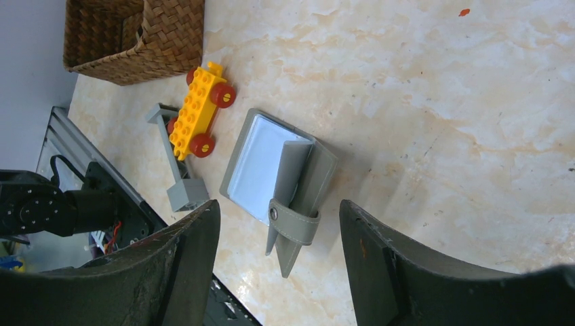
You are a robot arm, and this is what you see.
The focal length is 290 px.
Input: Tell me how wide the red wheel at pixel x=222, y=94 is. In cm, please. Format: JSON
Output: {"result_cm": 2.7}
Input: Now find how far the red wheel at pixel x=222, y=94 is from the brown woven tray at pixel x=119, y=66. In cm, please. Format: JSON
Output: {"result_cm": 15.4}
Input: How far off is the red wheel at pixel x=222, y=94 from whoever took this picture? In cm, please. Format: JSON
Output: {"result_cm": 32.1}
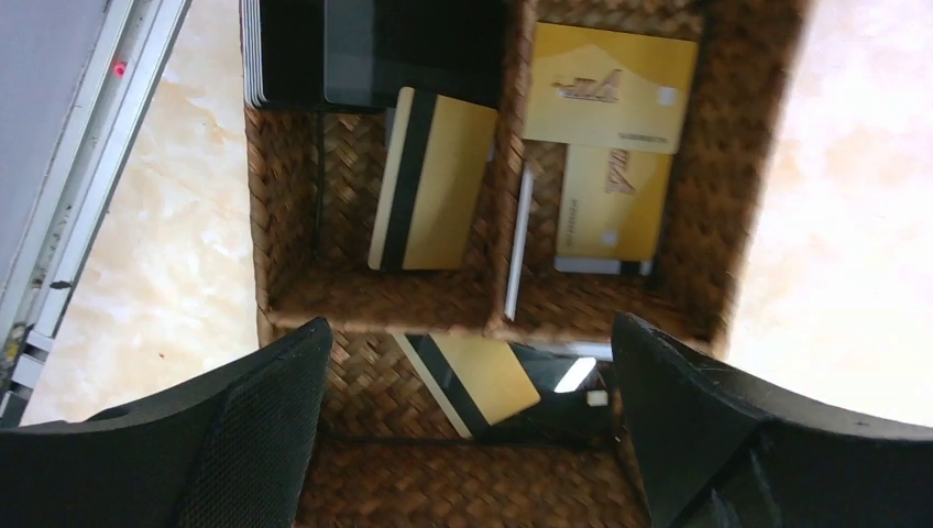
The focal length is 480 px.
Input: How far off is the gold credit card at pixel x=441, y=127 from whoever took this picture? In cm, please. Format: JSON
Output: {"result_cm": 22.0}
